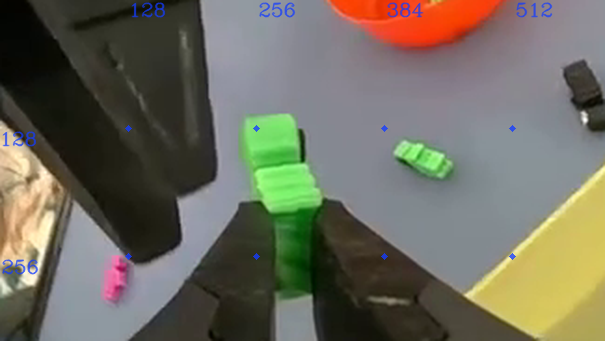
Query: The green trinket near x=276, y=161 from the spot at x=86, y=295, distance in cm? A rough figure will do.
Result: 41 cm
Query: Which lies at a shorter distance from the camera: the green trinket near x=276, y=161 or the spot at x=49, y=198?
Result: the green trinket near x=276, y=161
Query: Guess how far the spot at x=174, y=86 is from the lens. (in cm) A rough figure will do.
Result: 10 cm
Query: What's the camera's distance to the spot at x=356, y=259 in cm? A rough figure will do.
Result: 8 cm
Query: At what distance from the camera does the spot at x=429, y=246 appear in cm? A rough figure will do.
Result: 32 cm
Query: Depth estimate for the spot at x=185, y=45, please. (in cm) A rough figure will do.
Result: 10 cm
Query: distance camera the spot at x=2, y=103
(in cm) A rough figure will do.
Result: 14 cm
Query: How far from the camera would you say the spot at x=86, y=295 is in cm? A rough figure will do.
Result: 47 cm
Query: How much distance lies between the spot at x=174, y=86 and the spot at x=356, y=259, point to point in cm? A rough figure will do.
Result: 4 cm
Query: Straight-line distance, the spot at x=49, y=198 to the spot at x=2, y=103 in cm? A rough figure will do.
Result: 213 cm
